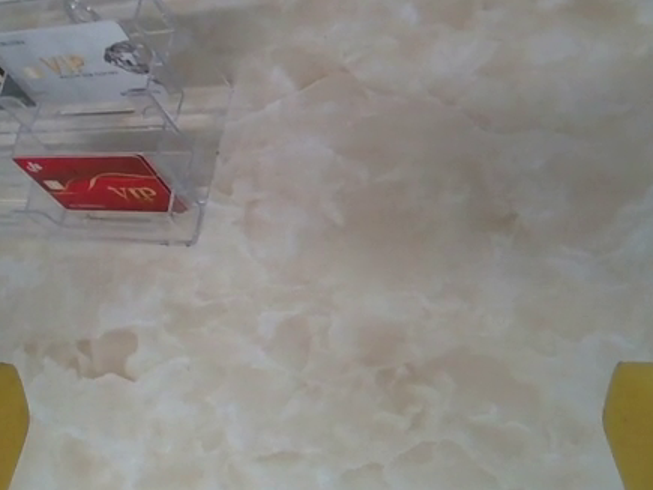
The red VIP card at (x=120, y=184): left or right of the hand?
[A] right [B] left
B
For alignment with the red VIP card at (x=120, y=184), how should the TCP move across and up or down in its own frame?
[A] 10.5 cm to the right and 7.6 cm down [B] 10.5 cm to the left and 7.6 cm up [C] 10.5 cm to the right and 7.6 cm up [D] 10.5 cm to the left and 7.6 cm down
D
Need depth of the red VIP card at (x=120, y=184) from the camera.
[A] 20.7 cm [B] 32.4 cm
B
